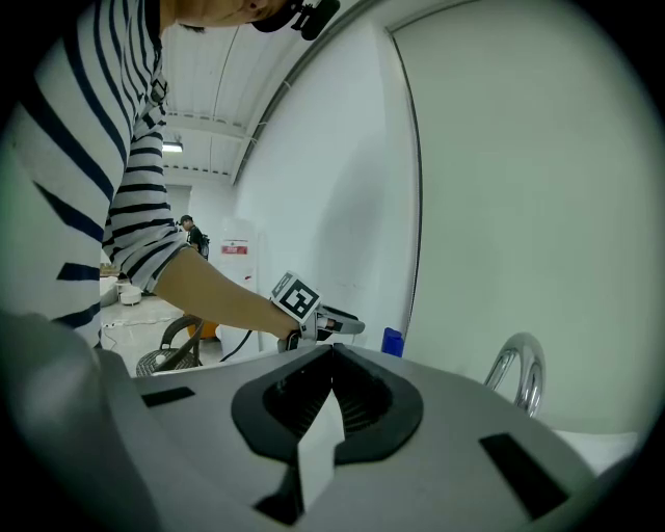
* **the spot at pixel (x=283, y=318) depth from viewpoint (centimetres):** 27
* **farther from camera (the spot at pixel (x=351, y=171) vs the spot at pixel (x=223, y=162)):** spot at pixel (x=223, y=162)
* **the spot at pixel (x=225, y=185)/the spot at pixel (x=308, y=170) closer to camera:** spot at pixel (x=308, y=170)
* **camera-to-spot at pixel (x=427, y=302) distance (centimetres):** 41
* **the spot at pixel (x=286, y=220) distance from lens (centimetres):** 78
* **real distance the spot at pixel (x=427, y=302) to the spot at pixel (x=308, y=170) (centimetres):** 69
* **distance from the spot at pixel (x=283, y=318) to the spot at pixel (x=286, y=220) (centimetres):** 63
